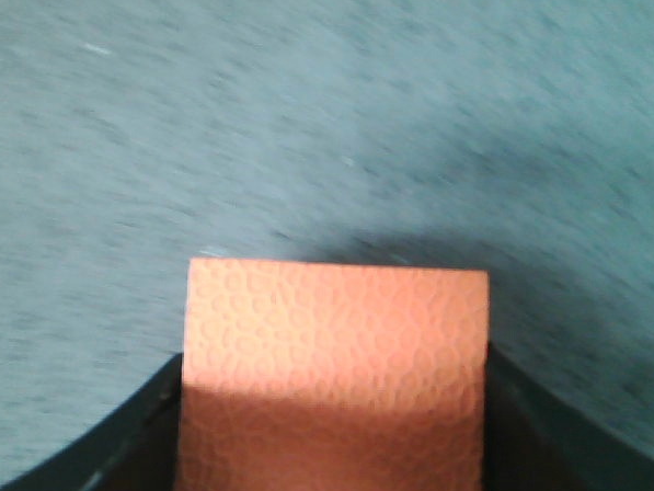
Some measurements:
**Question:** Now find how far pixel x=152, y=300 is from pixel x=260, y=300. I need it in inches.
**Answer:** 4.0 inches

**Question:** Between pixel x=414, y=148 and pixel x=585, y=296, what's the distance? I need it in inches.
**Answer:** 3.0 inches

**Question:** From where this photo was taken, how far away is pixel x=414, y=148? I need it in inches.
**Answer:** 7.6 inches

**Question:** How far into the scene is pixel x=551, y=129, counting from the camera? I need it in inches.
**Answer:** 7.4 inches

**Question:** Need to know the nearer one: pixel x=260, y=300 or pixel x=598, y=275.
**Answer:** Pixel x=260, y=300

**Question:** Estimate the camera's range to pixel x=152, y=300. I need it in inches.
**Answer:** 7.6 inches

